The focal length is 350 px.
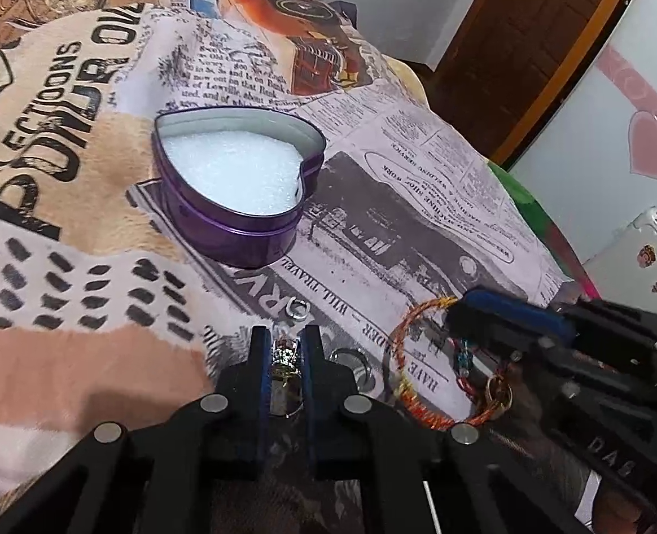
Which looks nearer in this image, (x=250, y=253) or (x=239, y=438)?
(x=239, y=438)

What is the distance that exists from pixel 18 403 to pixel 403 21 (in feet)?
6.978

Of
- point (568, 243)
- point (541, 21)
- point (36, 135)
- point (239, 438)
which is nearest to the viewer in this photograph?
point (239, 438)

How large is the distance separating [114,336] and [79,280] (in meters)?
0.038

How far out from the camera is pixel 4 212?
0.095m

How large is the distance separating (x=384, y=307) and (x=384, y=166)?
0.412 ft

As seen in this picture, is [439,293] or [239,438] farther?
[439,293]

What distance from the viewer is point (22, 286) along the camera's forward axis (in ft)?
0.312

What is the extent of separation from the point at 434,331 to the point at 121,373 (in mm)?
143

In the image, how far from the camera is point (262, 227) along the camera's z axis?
6.04 inches

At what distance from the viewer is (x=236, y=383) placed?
0.085 m

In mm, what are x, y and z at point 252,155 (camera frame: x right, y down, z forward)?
(-42, -63, 184)

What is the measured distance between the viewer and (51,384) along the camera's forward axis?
0.077 m

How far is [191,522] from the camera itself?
4.2 cm

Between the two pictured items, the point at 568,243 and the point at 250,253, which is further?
the point at 568,243

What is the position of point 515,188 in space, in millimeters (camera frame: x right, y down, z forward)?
(204, -80, 329)

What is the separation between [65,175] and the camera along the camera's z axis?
0.128 metres

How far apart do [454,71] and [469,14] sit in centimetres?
39.2

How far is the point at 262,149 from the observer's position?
0.192m

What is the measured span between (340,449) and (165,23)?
1.058 feet

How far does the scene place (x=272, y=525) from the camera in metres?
0.084

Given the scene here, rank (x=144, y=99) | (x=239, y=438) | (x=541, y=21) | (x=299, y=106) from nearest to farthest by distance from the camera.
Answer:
(x=239, y=438) → (x=144, y=99) → (x=299, y=106) → (x=541, y=21)

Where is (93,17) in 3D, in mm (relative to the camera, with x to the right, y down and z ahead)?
(-203, -223, 195)
